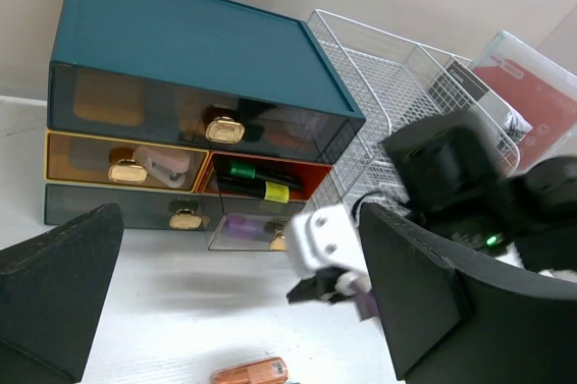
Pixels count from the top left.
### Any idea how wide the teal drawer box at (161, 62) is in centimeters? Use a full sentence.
In reality, the teal drawer box at (161, 62) is 32.0 cm wide.

